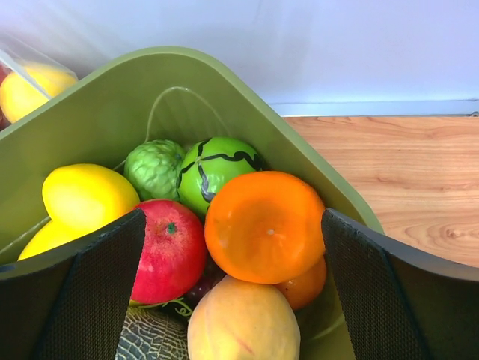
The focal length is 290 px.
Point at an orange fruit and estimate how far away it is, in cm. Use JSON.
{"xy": [300, 290], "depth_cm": 21.6}
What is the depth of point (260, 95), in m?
0.394
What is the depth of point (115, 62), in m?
0.235
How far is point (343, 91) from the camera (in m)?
0.379
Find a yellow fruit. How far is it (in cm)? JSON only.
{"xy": [243, 320], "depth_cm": 17.6}
